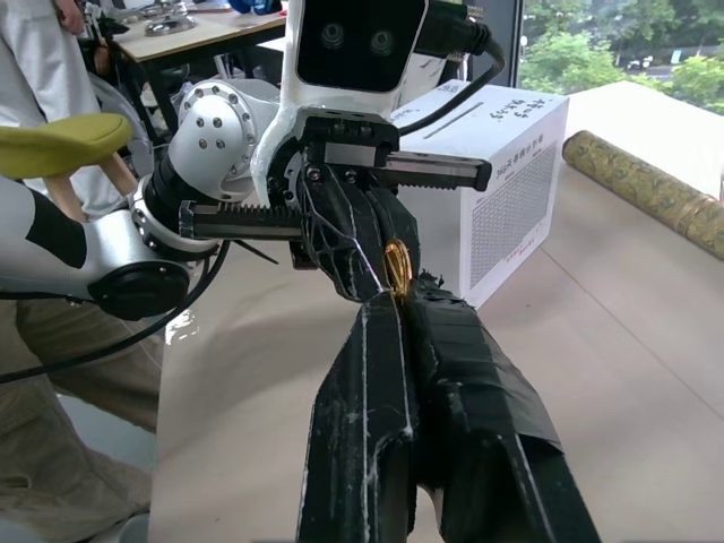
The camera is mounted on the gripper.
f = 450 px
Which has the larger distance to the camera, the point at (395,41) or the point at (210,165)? point at (210,165)
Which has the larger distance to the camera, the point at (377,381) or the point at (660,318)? point at (660,318)
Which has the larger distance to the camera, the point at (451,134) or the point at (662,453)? point at (451,134)
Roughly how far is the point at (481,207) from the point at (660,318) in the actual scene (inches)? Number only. 6.9
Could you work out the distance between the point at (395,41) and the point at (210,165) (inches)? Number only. 5.6
